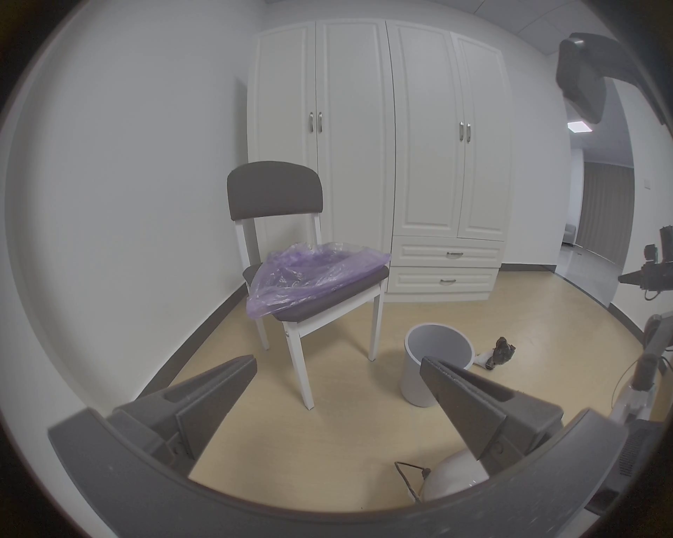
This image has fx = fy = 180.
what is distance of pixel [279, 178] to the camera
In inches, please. 24.3 inches
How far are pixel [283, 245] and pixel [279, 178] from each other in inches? 18.9 inches
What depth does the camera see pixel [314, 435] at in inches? 17.6 inches
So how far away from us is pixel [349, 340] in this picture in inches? 33.8 inches
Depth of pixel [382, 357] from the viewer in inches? 29.5 inches
